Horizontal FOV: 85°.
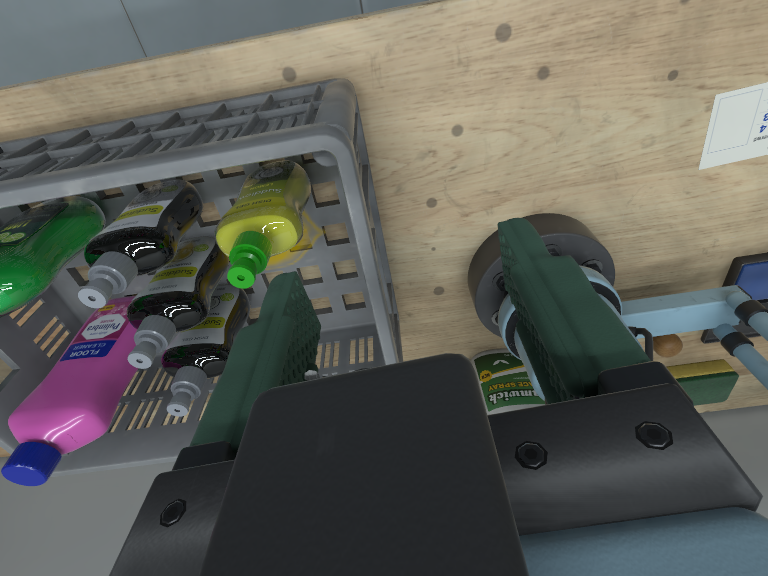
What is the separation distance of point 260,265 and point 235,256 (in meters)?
0.02

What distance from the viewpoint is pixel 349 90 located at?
1.102ft

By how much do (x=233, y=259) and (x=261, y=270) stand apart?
0.02 meters

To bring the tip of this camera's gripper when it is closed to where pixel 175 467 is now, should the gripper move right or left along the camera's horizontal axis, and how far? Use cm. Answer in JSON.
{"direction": "left", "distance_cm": 5.2}

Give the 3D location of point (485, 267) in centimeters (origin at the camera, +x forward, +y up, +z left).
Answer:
(45.9, 2.3, -11.2)

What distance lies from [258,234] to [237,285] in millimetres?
43

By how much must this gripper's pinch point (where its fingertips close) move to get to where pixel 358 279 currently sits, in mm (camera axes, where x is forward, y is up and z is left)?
(340, 6, 37)

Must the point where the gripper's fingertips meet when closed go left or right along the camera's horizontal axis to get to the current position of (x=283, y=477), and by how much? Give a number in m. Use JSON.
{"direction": "left", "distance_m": 0.018}

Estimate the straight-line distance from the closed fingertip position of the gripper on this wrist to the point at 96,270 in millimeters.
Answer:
262

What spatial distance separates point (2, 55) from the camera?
1.13 m

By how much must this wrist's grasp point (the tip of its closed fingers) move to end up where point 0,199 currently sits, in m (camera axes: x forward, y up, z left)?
(0.098, 0.050, 0.242)

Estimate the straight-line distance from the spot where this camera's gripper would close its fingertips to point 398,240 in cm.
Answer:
32.7

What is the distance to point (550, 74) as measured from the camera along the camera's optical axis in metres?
0.38

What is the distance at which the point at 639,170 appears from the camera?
1.442ft

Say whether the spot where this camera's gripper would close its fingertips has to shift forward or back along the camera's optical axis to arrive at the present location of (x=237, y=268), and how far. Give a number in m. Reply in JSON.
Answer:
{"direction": "forward", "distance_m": 0.120}

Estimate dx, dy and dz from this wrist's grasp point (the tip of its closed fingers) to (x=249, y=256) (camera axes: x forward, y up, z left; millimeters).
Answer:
(134, 18, 101)

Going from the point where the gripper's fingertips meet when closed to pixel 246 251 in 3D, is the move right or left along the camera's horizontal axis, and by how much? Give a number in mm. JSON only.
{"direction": "left", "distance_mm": 103}

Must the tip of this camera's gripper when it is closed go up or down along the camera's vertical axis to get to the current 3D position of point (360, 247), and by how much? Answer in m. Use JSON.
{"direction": "up", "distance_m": 0.024}

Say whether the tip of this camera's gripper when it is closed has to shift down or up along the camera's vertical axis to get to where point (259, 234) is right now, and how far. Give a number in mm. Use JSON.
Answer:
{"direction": "up", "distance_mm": 35}

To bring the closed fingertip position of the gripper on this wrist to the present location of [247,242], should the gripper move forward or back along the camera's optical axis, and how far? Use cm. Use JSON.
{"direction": "forward", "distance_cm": 13.6}
